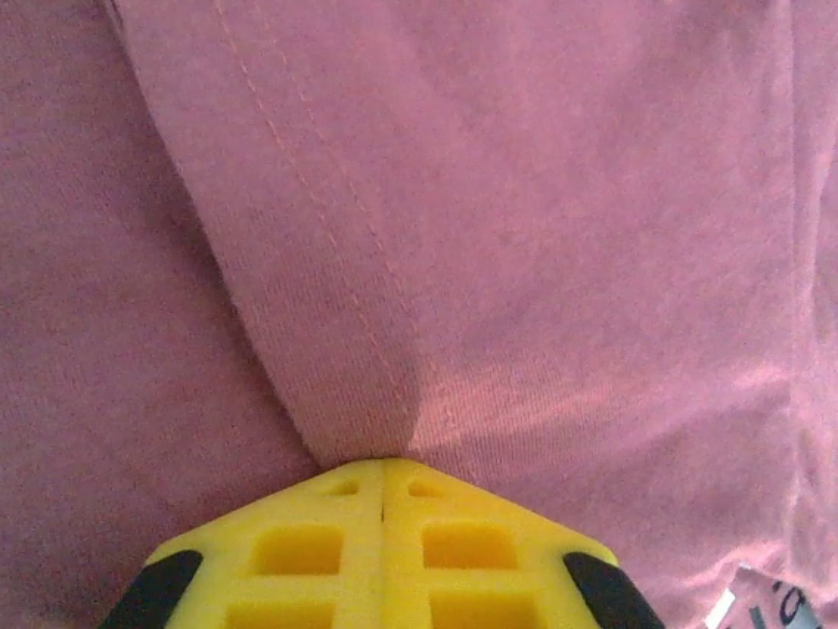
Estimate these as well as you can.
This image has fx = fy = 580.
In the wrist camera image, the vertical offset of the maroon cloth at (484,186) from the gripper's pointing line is 4.2 centimeters up.
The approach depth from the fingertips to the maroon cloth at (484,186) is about 3.1 centimeters.
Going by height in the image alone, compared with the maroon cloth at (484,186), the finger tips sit lower.
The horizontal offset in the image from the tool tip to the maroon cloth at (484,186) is 1.8 centimeters right.
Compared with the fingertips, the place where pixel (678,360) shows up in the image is higher.
